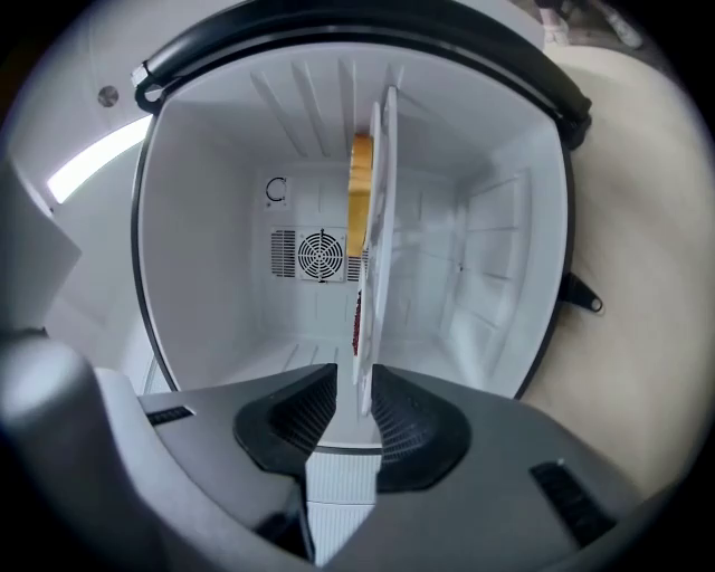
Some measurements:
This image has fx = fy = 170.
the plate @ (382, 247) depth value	13.1cm
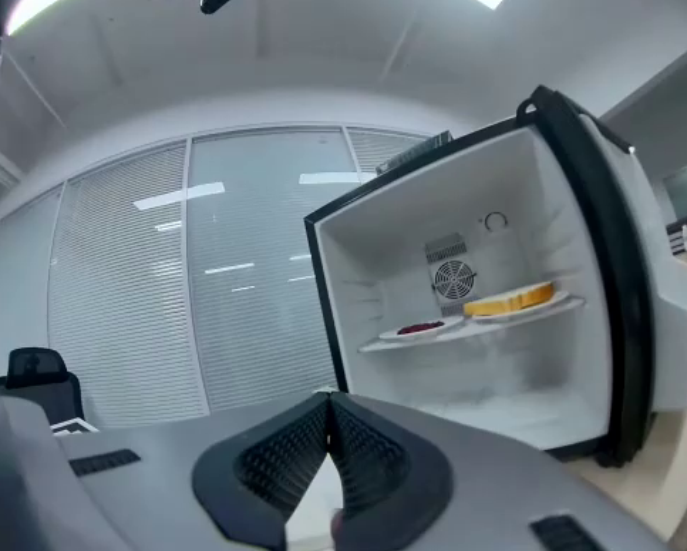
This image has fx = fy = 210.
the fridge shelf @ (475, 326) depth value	28.5cm
